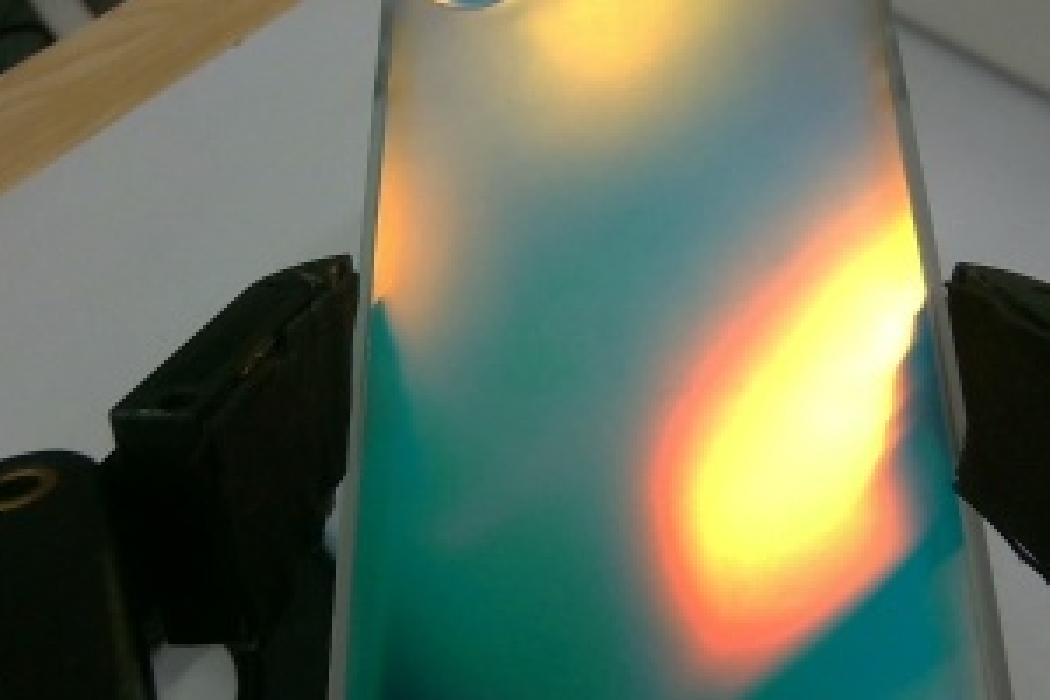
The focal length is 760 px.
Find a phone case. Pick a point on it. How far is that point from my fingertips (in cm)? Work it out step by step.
Where the fingertips would meet: at (642, 331), depth ≈ 11.4 cm
Phone case: at (652, 523), depth ≈ 8.5 cm
Forward = object depth - fingertip depth = 8.5 - 11.4 = -2.9 cm
Right of the fingertips ≈ -0.1 cm
Down from the fingertips ≈ 1.9 cm
Straight-line distance = sqrt(forward^2 + right^2 + down^2) = sqrt((-2.9)^2 + (-0.1)^2 + 1.9^2) = 3.5 cm
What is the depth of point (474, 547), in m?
0.086
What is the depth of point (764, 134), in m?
0.093
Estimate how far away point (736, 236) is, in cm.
8.9
